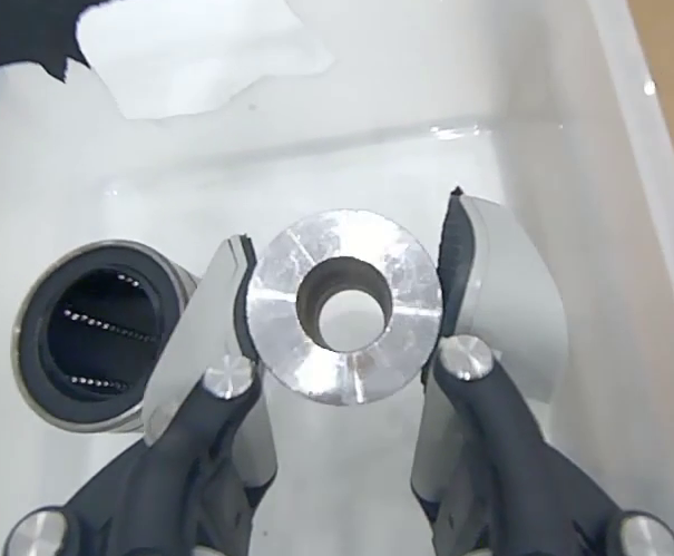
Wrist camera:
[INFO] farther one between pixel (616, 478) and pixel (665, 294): pixel (616, 478)
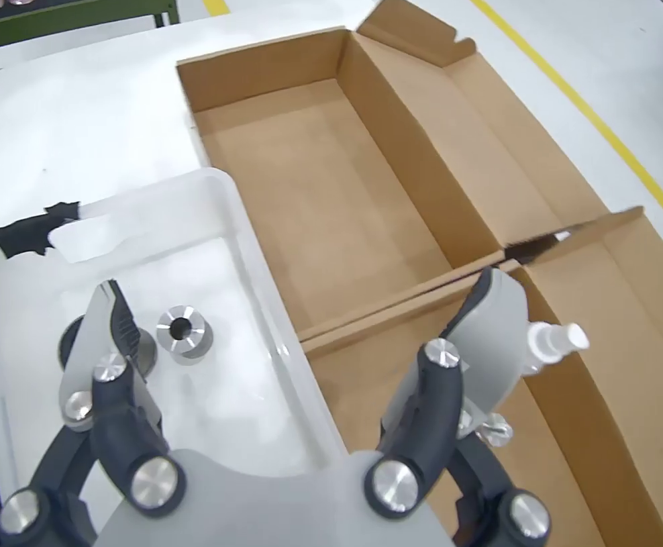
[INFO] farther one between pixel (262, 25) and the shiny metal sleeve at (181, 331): pixel (262, 25)
